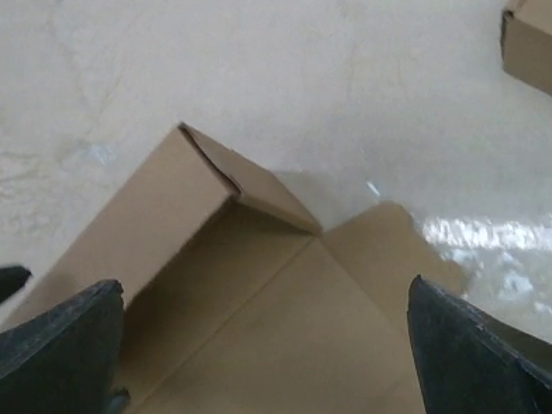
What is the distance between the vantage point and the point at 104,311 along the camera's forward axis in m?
0.130

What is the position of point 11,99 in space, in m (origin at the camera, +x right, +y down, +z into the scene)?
(-0.203, -0.083, 0.423)

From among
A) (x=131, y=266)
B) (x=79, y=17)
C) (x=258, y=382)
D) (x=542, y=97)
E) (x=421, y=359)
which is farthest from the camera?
(x=79, y=17)

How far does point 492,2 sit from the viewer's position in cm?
30.0

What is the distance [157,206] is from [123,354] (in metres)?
0.151

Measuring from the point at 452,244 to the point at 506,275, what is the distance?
0.030m

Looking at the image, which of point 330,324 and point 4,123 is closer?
point 330,324

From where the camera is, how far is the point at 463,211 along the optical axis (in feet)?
0.953

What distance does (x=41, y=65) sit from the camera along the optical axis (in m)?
0.416

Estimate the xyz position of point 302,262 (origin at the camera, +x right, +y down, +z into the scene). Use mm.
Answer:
(15, 32, 319)

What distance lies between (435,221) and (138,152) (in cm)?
19.8

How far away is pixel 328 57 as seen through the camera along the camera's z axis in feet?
1.084

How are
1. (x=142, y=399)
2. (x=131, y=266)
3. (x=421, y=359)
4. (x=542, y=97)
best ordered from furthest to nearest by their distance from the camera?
(x=142, y=399) > (x=542, y=97) > (x=131, y=266) > (x=421, y=359)

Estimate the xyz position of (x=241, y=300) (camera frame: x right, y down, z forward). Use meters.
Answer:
(-0.021, 0.056, 0.330)

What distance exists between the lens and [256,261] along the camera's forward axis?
0.329 metres

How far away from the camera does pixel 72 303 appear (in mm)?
121

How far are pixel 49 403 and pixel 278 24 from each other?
0.958 feet

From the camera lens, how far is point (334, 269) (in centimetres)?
31.2

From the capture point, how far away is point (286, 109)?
1.101 ft

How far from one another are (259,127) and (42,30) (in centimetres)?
20.4

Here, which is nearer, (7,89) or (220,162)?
(220,162)

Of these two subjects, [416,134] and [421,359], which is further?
[416,134]

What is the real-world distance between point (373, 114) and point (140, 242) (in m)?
0.151
